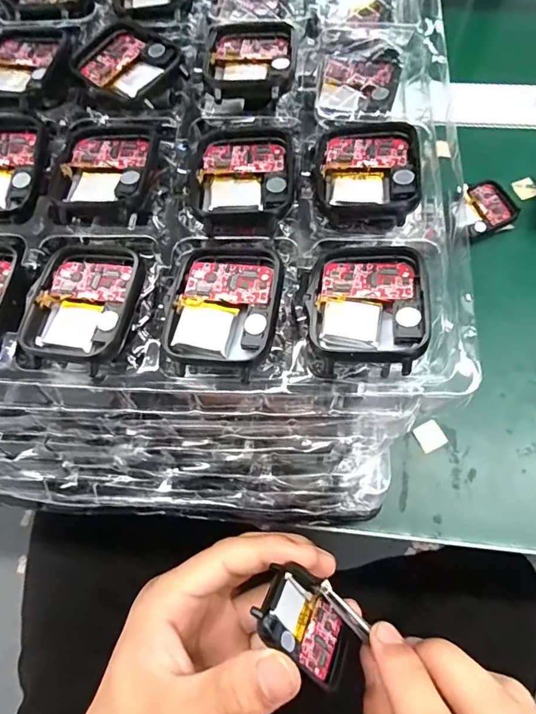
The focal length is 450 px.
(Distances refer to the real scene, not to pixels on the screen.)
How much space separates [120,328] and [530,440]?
0.780 feet

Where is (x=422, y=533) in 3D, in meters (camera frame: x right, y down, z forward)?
(0.086, 0.098, 0.250)

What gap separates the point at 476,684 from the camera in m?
0.167

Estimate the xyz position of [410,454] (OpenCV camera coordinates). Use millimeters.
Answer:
(84, 57, 265)

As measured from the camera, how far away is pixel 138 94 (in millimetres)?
187

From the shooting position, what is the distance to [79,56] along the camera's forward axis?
0.646 feet

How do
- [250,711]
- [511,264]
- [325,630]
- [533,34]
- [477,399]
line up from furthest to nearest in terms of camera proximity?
[533,34] → [511,264] → [477,399] → [325,630] → [250,711]

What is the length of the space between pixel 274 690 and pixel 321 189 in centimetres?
18.8

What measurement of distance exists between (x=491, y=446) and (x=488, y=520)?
4.2cm

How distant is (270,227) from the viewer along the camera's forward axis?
0.158 meters

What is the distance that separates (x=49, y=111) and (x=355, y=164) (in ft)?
0.427

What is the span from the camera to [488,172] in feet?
1.096

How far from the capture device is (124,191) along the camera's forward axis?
169 millimetres

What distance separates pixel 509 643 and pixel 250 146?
0.605 meters

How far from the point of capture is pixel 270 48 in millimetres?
192

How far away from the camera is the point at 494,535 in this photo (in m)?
0.245

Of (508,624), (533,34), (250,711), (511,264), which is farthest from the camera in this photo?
(533,34)

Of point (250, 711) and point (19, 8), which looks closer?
point (250, 711)

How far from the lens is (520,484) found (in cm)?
25.5

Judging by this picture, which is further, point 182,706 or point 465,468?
point 465,468

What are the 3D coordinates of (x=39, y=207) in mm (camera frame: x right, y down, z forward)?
(-87, -57, 171)

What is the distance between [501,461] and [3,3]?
35.2cm

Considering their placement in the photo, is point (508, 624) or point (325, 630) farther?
point (508, 624)
